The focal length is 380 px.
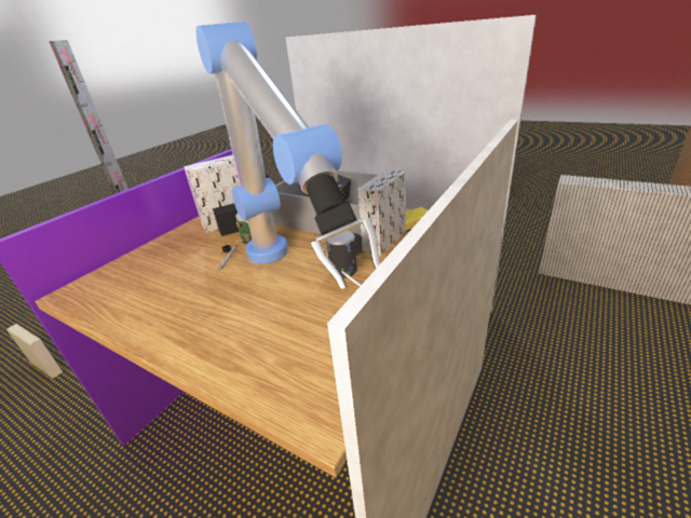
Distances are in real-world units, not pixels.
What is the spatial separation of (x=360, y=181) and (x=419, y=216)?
0.898 feet

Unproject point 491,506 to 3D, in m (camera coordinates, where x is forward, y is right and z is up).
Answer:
(1.115, 0.429, -0.727)

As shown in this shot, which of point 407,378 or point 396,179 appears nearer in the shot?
point 407,378

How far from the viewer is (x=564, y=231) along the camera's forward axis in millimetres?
1884

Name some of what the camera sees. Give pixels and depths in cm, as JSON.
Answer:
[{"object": "box", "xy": [383, 208], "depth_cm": 103.5}, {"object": "can", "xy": [342, 253], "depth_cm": 96.1}]

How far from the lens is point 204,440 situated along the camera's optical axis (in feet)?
4.518

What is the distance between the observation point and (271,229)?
3.574 ft

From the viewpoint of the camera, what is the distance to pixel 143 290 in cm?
103.9

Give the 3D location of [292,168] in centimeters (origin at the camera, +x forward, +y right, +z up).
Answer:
(70.0, -9.8, 16.6)

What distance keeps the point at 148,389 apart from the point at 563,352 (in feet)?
5.437

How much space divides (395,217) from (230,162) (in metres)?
0.584

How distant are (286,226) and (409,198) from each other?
0.676 meters

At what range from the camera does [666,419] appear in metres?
1.298

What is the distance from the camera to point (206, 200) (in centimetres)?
126.8

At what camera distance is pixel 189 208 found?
4.645 feet

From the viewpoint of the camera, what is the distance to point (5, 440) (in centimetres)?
144.9

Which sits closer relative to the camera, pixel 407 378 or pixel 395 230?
pixel 407 378

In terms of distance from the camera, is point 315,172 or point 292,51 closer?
point 315,172
